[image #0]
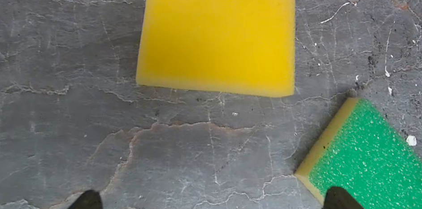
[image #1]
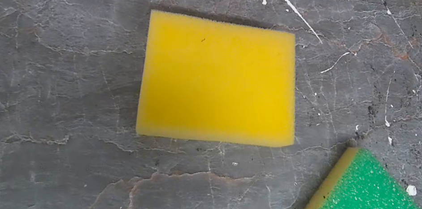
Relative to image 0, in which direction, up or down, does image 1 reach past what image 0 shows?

up

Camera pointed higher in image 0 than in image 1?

no

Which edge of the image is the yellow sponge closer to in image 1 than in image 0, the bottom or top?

bottom

